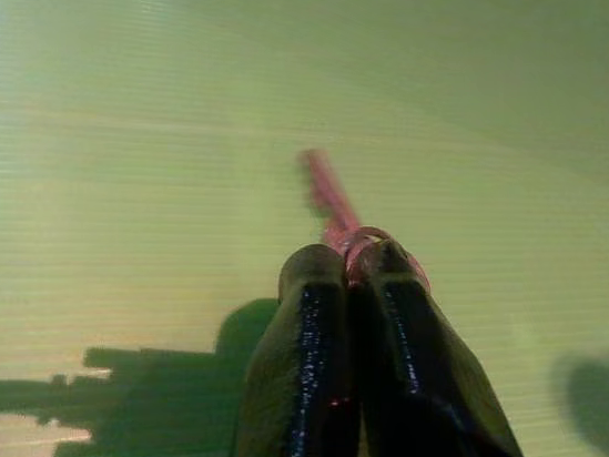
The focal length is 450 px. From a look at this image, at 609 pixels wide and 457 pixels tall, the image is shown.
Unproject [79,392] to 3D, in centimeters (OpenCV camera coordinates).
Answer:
(-4.8, 3.5, 9.5)

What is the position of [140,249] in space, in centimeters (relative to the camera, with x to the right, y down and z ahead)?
(-4.1, 0.5, 11.2)

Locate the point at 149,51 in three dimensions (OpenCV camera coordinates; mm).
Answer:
(-48, -54, 139)

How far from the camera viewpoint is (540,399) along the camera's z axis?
0.12m

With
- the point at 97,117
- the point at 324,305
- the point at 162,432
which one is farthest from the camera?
the point at 97,117

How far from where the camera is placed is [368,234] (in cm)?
12.6

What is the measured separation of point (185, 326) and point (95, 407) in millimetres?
25

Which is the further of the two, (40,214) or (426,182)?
(426,182)

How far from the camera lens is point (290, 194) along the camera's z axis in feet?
0.42

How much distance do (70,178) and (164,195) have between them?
0.077 ft

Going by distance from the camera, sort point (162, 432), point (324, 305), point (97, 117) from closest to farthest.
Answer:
1. point (324, 305)
2. point (162, 432)
3. point (97, 117)

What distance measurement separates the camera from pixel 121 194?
0.12 meters

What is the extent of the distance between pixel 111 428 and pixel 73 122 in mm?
79

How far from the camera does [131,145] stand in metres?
0.12

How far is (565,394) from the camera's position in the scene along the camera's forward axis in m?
0.12

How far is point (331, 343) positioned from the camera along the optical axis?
0.06m

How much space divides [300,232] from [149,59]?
7.2 centimetres

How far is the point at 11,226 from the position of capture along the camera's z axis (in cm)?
10.7

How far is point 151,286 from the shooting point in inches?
4.27

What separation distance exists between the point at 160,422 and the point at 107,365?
0.02 m

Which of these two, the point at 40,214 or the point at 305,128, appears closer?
the point at 40,214

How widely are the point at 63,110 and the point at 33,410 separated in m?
0.08
